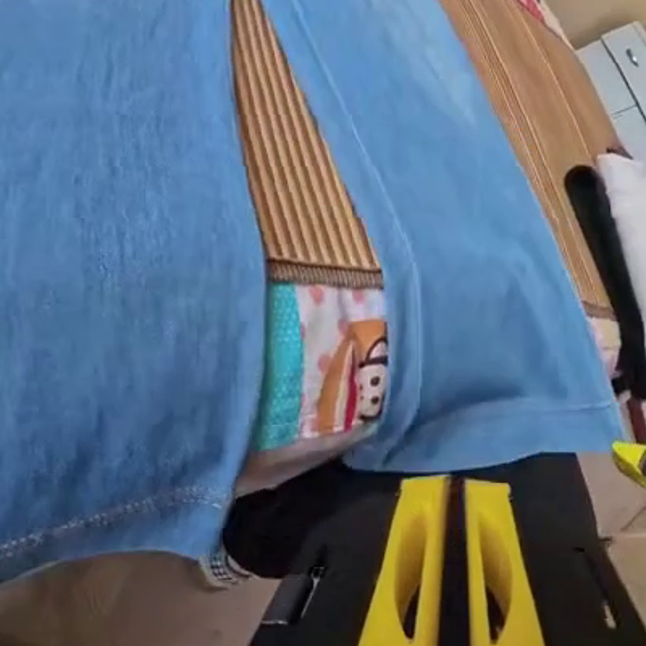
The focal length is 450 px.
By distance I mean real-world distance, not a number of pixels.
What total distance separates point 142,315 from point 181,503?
8.7cm

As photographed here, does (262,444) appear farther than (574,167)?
No

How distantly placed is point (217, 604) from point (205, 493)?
0.68 meters

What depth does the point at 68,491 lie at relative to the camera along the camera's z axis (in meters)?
0.16

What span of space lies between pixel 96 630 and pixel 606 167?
1160mm

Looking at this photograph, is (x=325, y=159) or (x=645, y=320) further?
(x=645, y=320)

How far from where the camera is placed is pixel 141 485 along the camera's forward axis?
183mm

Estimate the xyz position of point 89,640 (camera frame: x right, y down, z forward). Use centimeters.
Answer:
(-41.8, 44.8, 58.6)

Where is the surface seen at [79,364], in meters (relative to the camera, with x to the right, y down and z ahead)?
(-0.086, 0.008, 0.157)

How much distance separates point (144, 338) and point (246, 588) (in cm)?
77.1

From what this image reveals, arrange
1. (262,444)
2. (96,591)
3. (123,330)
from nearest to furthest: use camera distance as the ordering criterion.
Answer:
(123,330) < (262,444) < (96,591)

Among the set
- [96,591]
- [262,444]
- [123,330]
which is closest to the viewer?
[123,330]

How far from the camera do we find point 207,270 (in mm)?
202

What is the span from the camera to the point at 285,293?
0.25m

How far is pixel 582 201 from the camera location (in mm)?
699

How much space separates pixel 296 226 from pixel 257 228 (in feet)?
0.14

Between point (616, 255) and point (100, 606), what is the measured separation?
3.389 feet

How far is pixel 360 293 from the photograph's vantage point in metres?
0.28

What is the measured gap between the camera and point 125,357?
0.17 m

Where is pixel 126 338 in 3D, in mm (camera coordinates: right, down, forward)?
(-73, 2, 171)

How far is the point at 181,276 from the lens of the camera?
0.19 meters

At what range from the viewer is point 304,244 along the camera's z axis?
0.27 metres
